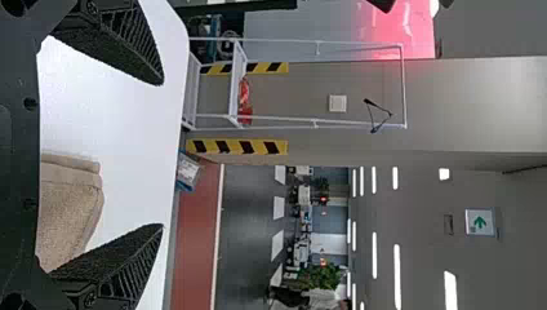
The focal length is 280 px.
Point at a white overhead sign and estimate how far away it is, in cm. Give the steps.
Location: (479, 217)
Opposite edges: (466, 222), (494, 222)
Size in the image = 494 - 466 = 28 px
Real size ≈ 24.4 cm
Distance from the camera = focal length × real size / size in the image = 280 × 24.4 / 28 = 244.0 cm
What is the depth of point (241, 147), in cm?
212.0
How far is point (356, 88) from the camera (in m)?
2.028
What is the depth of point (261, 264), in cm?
528.0
